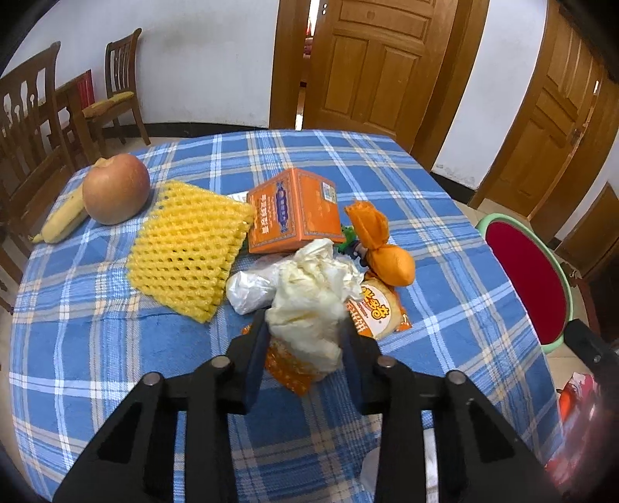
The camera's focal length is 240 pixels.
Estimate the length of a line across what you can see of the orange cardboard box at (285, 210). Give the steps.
True size: about 5.5 cm
Edges: (254, 216), (337, 202)
Size in pixels = sqrt((337 - 254)^2 + (216 - 202)^2) = 84 px
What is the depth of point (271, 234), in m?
0.141
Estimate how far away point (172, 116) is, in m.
1.245
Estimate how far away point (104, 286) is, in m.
0.141
